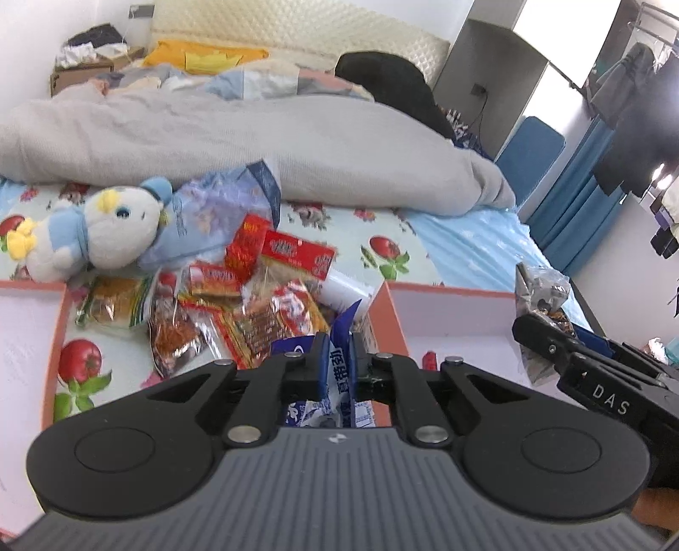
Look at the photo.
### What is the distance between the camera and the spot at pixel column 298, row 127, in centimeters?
73.4 cm.

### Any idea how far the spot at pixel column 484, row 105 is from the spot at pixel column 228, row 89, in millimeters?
1795 mm.

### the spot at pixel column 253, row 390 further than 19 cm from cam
No.

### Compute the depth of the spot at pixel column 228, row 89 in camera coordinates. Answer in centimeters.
81.6 cm.

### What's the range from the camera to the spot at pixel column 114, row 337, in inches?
12.9 in.

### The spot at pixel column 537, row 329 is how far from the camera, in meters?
0.159 m.

